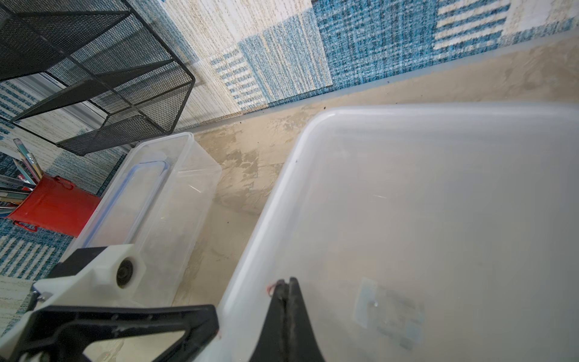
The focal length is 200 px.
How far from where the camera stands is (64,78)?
0.468 m

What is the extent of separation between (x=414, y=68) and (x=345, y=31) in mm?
122

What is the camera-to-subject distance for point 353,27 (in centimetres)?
29.4

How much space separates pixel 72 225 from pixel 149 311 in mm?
551

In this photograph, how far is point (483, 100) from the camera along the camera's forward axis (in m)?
0.228

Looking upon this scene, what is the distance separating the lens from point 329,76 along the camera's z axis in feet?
1.172

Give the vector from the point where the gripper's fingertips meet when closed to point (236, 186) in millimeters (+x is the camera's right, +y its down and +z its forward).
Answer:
(-83, -40, 241)

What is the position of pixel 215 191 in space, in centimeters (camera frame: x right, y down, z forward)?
(-12.1, 1.9, 35.1)

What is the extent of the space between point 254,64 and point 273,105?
0.084 meters

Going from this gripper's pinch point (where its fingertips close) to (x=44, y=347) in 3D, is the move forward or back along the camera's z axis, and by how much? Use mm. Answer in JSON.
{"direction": "back", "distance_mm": 19}

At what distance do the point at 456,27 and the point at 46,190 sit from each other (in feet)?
2.513

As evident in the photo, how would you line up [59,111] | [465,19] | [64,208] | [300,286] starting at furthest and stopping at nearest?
[59,111]
[64,208]
[465,19]
[300,286]

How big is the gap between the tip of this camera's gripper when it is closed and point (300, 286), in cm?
13.3

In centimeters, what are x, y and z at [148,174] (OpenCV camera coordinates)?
(-32.0, -1.0, 47.2)

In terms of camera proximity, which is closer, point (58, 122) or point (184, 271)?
point (184, 271)

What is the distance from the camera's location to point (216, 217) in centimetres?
32.0

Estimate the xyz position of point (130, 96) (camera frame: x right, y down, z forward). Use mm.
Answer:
(-373, -184, 487)

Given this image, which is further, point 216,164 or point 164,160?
point 164,160

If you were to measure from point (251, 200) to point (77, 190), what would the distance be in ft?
1.508

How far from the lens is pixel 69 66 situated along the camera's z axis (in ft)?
1.472

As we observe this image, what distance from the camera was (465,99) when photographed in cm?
23.7

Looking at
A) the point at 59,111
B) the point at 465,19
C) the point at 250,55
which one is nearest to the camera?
the point at 465,19

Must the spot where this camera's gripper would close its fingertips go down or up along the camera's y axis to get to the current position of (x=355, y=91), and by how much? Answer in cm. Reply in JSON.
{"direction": "up", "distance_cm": 18.1}

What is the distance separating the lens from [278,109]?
40.0cm

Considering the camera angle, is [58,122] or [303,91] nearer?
[303,91]

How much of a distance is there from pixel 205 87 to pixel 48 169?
47.0 centimetres

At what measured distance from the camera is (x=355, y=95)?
0.316 metres
